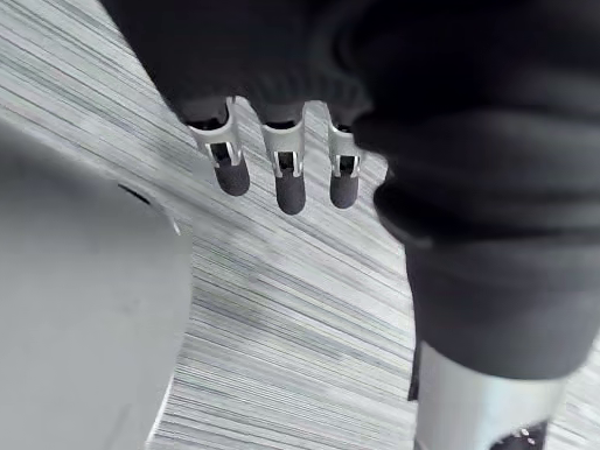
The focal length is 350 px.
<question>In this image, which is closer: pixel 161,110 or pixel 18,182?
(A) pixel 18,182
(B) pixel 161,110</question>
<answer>A</answer>
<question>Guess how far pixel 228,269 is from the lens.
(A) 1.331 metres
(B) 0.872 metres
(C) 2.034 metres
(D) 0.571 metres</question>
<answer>D</answer>
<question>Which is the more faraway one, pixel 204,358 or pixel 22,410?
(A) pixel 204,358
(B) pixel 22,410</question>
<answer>A</answer>
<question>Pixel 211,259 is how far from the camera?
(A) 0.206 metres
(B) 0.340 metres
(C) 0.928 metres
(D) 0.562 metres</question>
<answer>D</answer>
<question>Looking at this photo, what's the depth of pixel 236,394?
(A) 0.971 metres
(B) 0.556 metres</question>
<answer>B</answer>
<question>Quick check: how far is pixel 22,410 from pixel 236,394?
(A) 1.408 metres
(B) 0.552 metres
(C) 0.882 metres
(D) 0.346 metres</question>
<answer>B</answer>
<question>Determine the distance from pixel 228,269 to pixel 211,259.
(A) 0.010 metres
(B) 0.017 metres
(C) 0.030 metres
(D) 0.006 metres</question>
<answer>C</answer>
